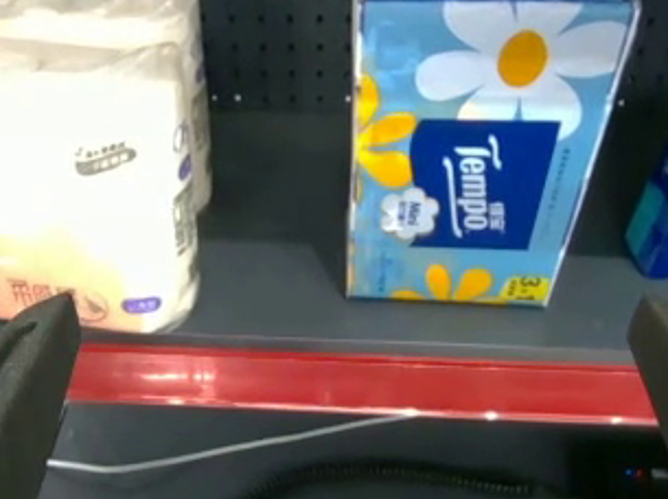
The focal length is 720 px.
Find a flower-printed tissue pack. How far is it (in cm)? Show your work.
Position in the image: (496, 27)
Edges: (356, 122), (604, 128)
Apparent size = √((604 - 356)² + (128 - 122)²) = 248 px
True size ≈ 13.1 cm
Distance = focal length · true size / apparent size = 720 · 13.1 / 248 = 38.0 cm
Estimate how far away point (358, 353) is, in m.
0.45
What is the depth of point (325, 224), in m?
0.54
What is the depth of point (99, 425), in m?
0.91
